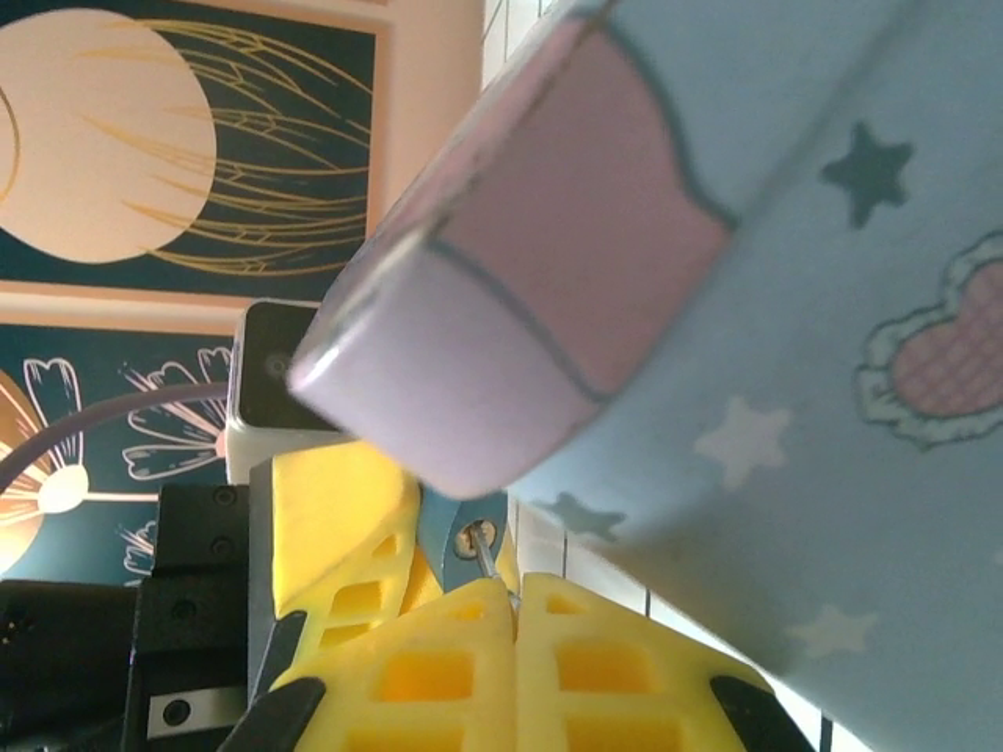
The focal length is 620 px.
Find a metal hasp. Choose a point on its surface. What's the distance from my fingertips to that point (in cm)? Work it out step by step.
Where the fingertips would meet: pixel (514, 611), depth ≈ 9.3 cm
Metal hasp: pixel (447, 520), depth ≈ 10.8 cm
Ahead = object depth - fingertip depth = 10.8 - 9.3 = 1.5 cm
Right of the fingertips ≈ -1.1 cm
Down from the fingertips ≈ -1.0 cm
Straight-line distance = sqrt(ahead^2 + right^2 + down^2) = sqrt(1.5^2 + (-1.1)^2 + (-1.0)^2) = 2.1 cm
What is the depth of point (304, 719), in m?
0.06
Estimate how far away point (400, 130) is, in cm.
70.3
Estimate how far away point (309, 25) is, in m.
0.68
